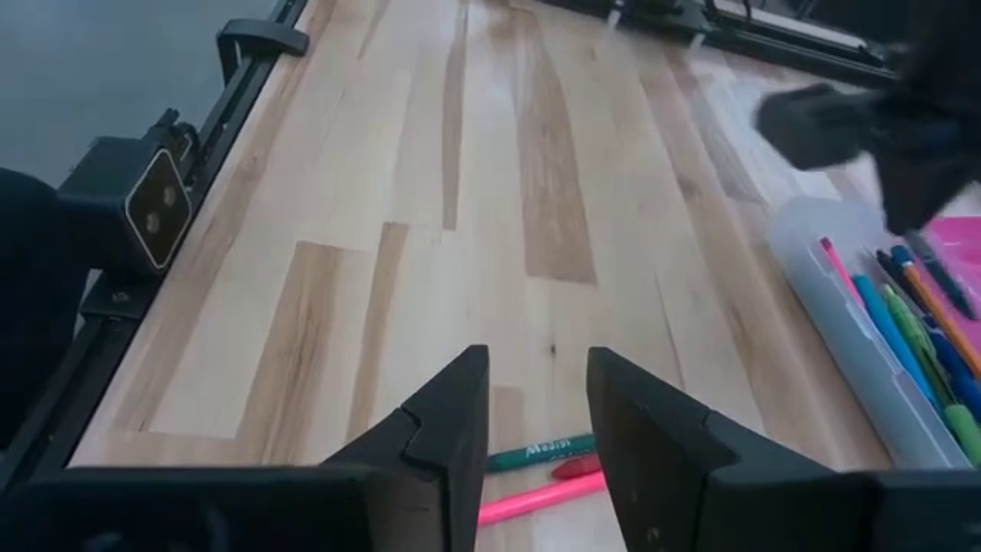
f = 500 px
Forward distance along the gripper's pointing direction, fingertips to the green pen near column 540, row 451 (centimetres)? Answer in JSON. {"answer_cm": 9.2}
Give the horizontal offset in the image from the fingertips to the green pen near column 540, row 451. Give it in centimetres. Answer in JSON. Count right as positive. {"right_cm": 1.2}
